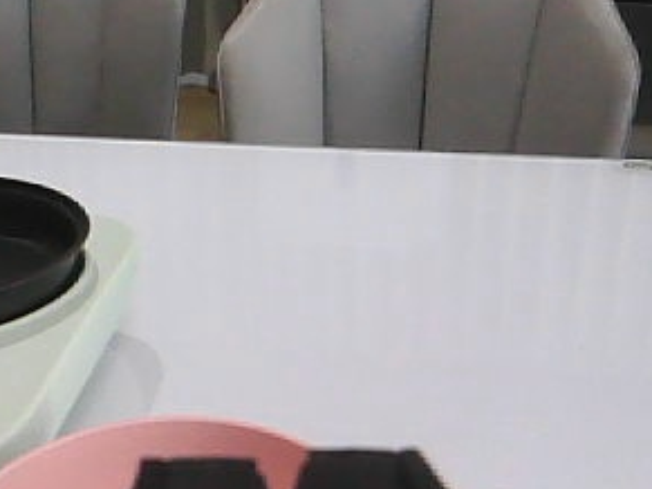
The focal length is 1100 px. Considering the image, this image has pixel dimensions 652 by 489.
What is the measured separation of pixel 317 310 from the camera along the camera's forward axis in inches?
24.75

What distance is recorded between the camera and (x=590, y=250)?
28.58 inches

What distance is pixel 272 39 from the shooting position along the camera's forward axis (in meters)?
1.31

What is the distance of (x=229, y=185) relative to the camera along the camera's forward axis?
827 mm

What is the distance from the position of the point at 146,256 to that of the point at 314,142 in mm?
677

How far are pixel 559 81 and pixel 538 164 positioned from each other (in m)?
0.41

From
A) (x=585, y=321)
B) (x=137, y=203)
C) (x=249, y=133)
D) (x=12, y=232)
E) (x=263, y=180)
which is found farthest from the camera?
(x=249, y=133)

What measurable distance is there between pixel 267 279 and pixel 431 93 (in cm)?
74.7

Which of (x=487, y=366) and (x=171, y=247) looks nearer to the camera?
(x=487, y=366)

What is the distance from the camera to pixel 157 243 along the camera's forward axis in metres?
0.71

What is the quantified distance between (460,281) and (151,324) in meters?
0.19

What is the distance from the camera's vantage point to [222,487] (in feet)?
0.33

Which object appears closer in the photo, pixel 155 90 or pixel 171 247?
pixel 171 247

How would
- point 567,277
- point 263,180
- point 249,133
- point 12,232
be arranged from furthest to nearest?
point 249,133
point 263,180
point 567,277
point 12,232

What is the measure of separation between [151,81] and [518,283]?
1.17m

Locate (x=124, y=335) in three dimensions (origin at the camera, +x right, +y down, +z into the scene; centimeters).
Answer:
(-10.9, 4.9, 58.9)

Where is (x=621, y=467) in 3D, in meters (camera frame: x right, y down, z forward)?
(0.128, 0.097, 0.492)

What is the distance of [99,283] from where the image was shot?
510 mm

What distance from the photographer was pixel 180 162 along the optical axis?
870 millimetres

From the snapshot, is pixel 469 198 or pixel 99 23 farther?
pixel 99 23

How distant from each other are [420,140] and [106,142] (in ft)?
1.82

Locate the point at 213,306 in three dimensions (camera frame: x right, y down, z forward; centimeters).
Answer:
(-6.4, 3.5, 62.6)

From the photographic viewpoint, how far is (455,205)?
2.625 ft
